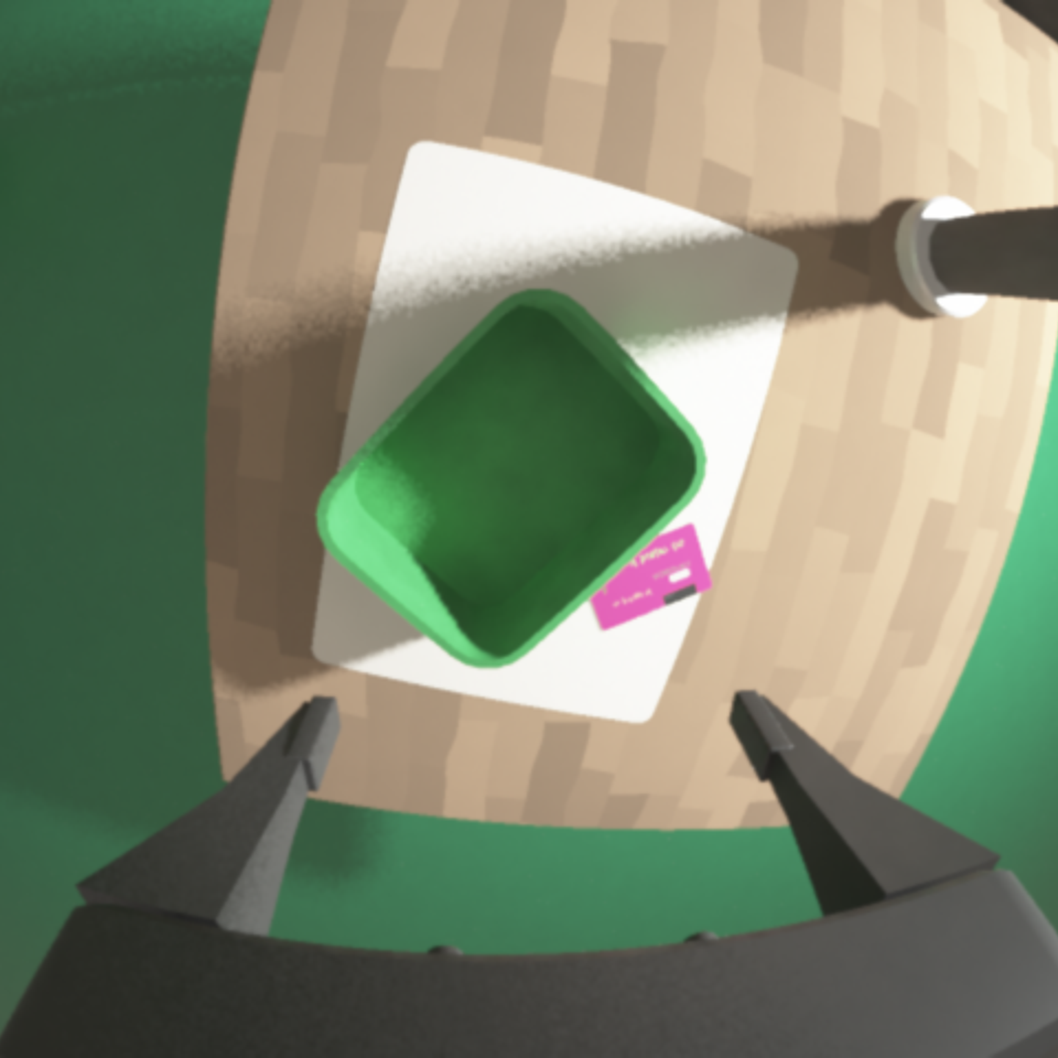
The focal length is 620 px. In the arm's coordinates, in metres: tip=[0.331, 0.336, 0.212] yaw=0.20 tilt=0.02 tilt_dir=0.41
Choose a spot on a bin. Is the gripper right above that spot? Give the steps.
Bin: at (512, 481)
Spot straight below the gripper: (503, 476)
Gap right in the image ≈ 0.005 m
Gap up in the image ≈ -0.003 m
Image right, in the arm's axes = (cos(yaw), sin(yaw)) = (cos(0.20), sin(0.20)) = (0.980, 0.199)
Image up, in the arm's axes = (-sin(yaw), cos(yaw)) = (-0.199, 0.980)
Move = gap right * image right + gap up * image up = 0.005 * (0.980, 0.199) + (-0.003) * (-0.199, 0.980) = (0.005, -0.002) m
Goal = tip + move = (0.331, 0.336) + (0.005, -0.002) = (0.336, 0.334) m
Distance to move = sqrt(0.005^2 + (-0.002)^2) = 0.005 m
Lined up (within 0.02 m)? 0.005 < 0.02, so yes
